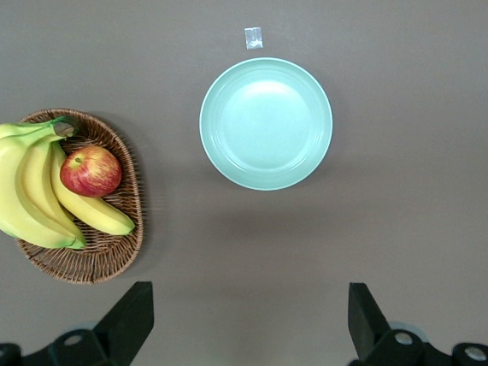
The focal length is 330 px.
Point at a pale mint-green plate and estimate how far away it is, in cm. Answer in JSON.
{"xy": [267, 117], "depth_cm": 51.0}
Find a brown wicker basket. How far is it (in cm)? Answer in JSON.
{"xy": [108, 255], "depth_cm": 54.3}
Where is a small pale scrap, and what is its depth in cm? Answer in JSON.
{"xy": [254, 36], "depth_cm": 49.1}
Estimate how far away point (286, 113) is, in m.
0.508
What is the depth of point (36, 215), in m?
0.440
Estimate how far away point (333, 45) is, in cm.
49.5
